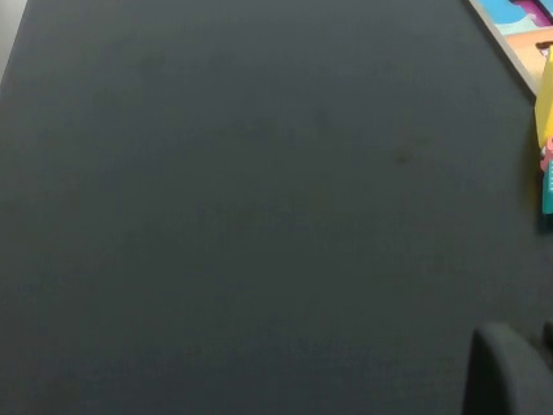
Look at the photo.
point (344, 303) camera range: 30 centimetres
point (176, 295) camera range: 30 centimetres
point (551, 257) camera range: 32 centimetres
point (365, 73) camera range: 42 centimetres
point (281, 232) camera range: 33 centimetres
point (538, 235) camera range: 33 centimetres
